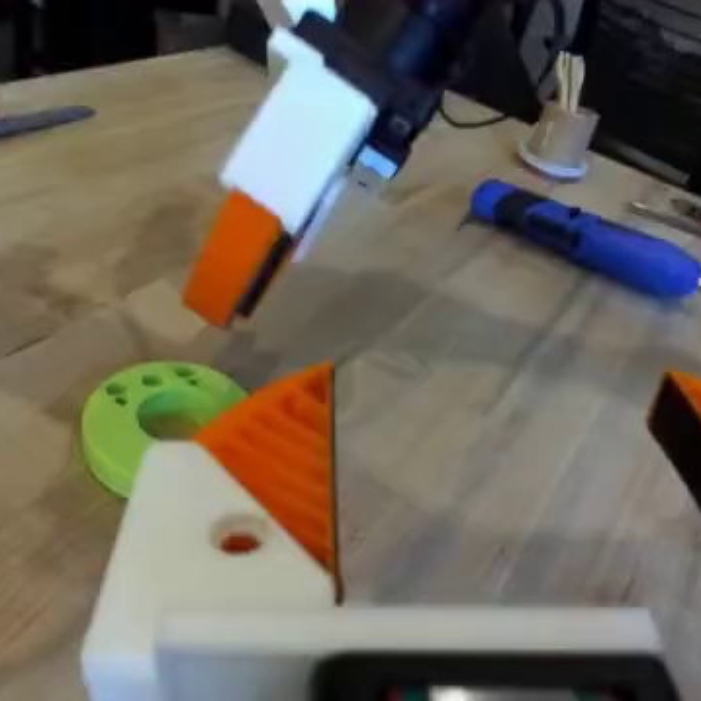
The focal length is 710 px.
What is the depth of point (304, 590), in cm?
9.8
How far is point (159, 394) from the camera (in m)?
0.372
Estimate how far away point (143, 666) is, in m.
0.090
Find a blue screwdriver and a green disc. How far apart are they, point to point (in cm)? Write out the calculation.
Blue screwdriver: pixel (633, 257), depth ≈ 60.4 cm
Green disc: pixel (159, 400), depth ≈ 37.3 cm
Offset across the image ≈ 36.3 cm
Depth offset = 60.4 - 37.3 = 23.1 cm
Straight-line distance = √(offset across the image² + depth offset²) = √(36.3² + 23.1²) = 43.0 cm
